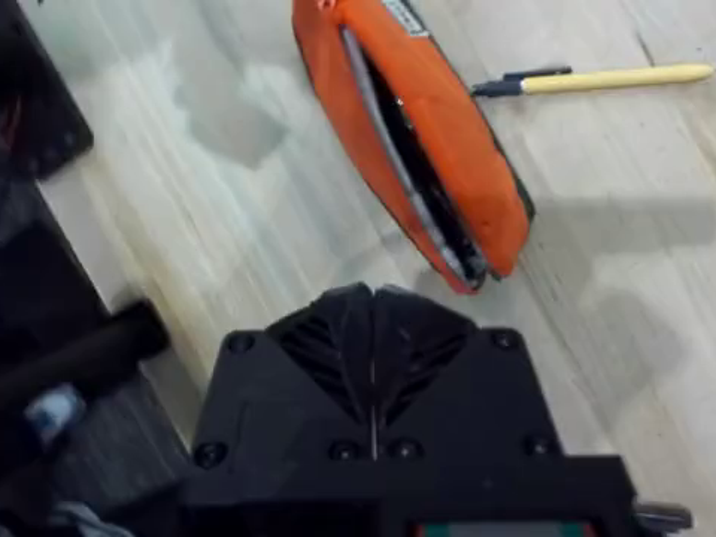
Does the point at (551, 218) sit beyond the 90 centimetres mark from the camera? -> no
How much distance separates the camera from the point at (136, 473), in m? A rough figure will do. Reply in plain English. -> The point at (136, 473) sits 1.56 metres from the camera.
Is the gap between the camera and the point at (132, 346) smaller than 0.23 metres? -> no
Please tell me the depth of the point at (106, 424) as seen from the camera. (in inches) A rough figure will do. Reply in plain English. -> The point at (106, 424) has a depth from the camera of 62 inches.
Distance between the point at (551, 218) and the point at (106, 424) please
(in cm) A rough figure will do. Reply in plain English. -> A straight line from the point at (551, 218) to the point at (106, 424) would be 154 centimetres long.
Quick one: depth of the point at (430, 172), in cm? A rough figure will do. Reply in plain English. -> The point at (430, 172) lies at roughly 30 centimetres from the camera.
